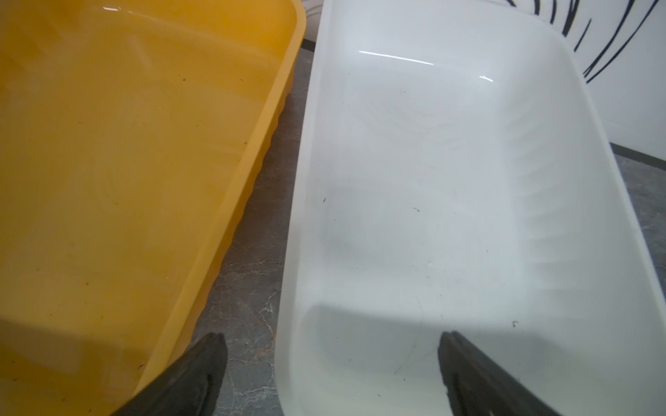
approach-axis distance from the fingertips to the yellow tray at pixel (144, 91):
19.1 centimeters
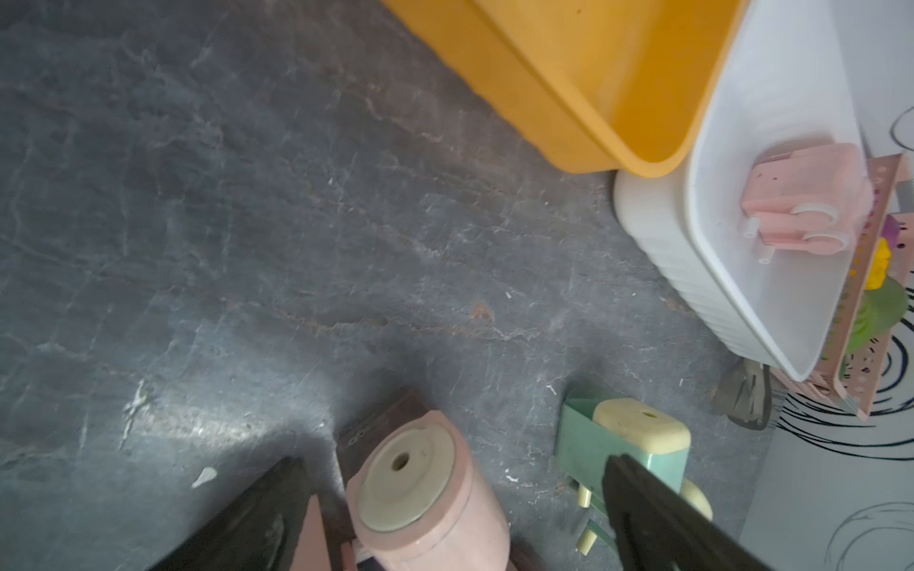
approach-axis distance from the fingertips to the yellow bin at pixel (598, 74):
22.7 centimeters
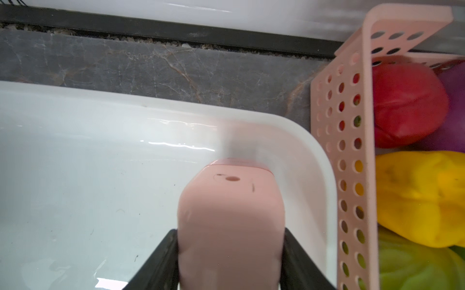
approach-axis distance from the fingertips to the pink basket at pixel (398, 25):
7.5 centimeters
